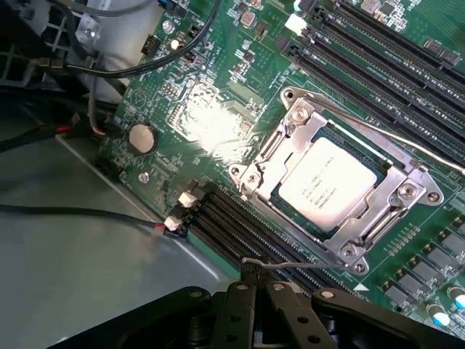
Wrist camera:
- Order the motherboard and the metal bracket by distance to the camera: which is closest?
- It's the metal bracket.
- To pick up the cpu, how wide is it across? (Unit: inches)
- About 1.5 in across.
- Along the viewing direction, how far away is the cpu? (Unit: inches)
- 6.1 in, roughly.
